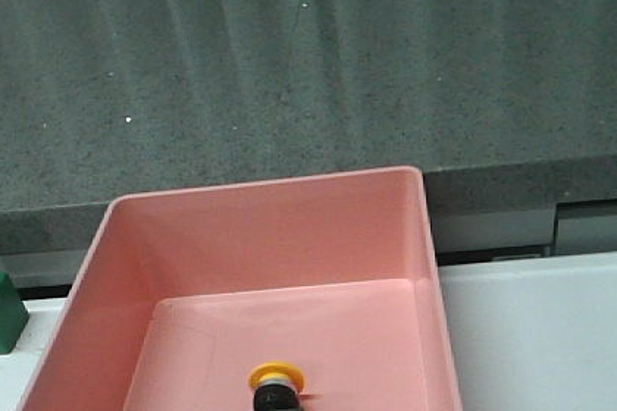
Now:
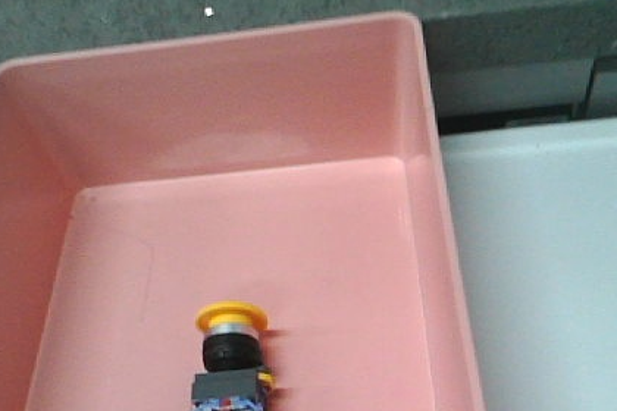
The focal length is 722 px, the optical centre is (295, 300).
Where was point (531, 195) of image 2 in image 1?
[512, 304]
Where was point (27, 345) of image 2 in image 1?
[114, 401]
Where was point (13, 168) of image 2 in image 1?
[118, 269]
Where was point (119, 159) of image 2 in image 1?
[193, 273]
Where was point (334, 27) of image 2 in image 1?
[358, 175]
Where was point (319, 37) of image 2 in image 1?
[348, 182]
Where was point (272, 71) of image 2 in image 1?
[313, 206]
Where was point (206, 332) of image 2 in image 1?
[256, 387]
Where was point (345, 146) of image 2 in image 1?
[367, 266]
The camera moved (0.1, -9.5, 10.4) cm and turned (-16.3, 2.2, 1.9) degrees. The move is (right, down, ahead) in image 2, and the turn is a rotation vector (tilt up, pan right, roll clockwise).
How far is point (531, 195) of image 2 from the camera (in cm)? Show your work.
Match in image 1: (512, 304)
Lens distortion: small
With the camera's turn undone = (512, 304) rotated by (16.3, -2.2, -1.9) degrees = (487, 87)
Parallax in y = 87 - 195 = -108 px
Pixels from centre = 87 - 300 = -213 px
Depth = (focal length * move down - pixels from centre * move ahead) / parallax = (722 * (-9.5) - (-213) * 10.4) / (-108) = (-6859 - (-2215.2)) / (-108) = -4643.8 / (-108) = 43.0 cm
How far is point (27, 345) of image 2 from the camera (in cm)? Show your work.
Match in image 1: (114, 401)
Lens distortion: small
With the camera's turn undone = (114, 401) rotated by (16.3, -2.2, -1.9) degrees = (84, 201)
Parallax in y = 201 - 345 = -144 px
Pixels from centre = 201 - 300 = -99 px
Depth = (focal length * move down - pixels from centre * move ahead) / parallax = (722 * (-9.5) - (-99) * 10.4) / (-144) = (-6859 - (-1029.6)) / (-144) = -5829.4 / (-144) = 40.5 cm
